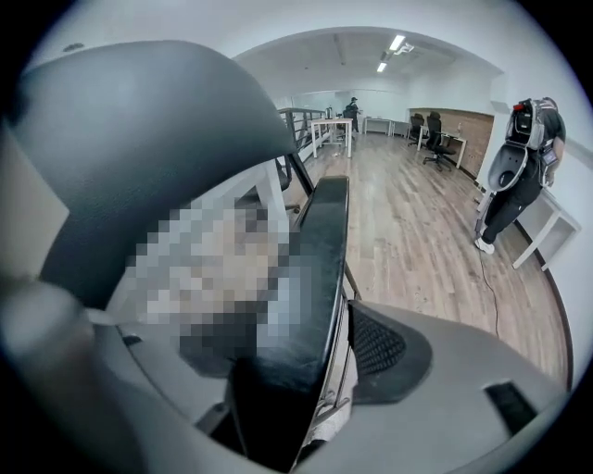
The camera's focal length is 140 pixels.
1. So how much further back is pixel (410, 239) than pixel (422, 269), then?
20.2cm
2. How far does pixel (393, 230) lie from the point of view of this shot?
105.9cm
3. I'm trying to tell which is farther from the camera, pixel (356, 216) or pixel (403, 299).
Pixel (356, 216)
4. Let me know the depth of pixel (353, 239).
105.2cm
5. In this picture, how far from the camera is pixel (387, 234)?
103.2cm
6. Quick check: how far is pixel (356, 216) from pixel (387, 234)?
33.4cm
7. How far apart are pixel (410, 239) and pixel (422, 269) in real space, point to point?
29.1cm
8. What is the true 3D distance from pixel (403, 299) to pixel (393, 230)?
60.7cm
